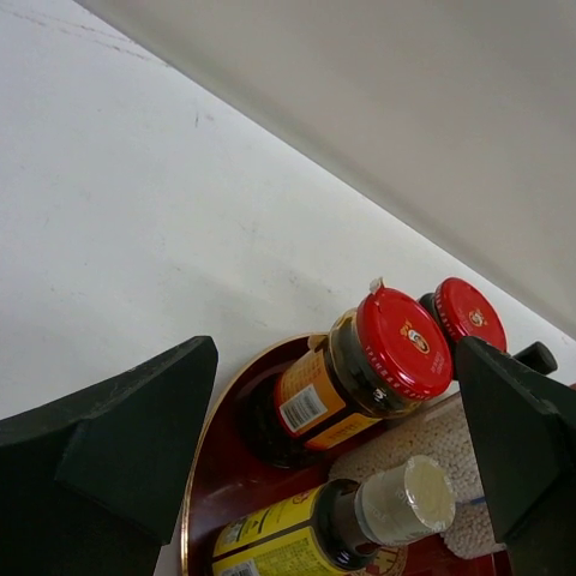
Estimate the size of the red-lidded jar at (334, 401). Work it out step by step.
Physical span ≈ 14.0 cm
Endpoints: (268, 461), (431, 317)
Span in pixels = √((431 - 268)² + (461 - 317)²) = 217 px
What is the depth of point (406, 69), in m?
0.534
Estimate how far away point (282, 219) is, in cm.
47.4
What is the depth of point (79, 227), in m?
0.318
